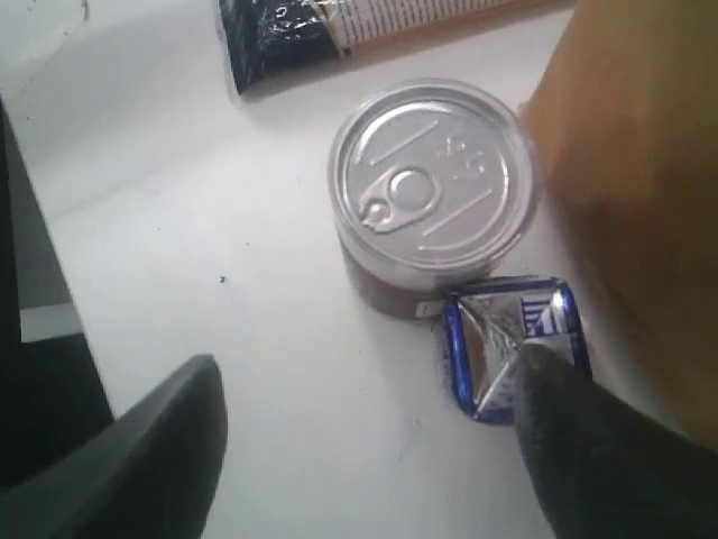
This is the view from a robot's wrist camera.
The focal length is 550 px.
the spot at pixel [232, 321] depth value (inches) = 11.8
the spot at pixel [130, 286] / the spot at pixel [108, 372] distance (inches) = 1.8
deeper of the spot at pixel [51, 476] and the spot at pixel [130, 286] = spot at pixel [130, 286]
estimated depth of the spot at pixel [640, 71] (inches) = 7.5
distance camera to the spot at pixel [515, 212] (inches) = 7.4
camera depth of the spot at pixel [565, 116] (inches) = 9.6
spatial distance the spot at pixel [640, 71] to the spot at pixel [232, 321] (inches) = 8.7
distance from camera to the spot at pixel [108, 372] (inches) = 11.6
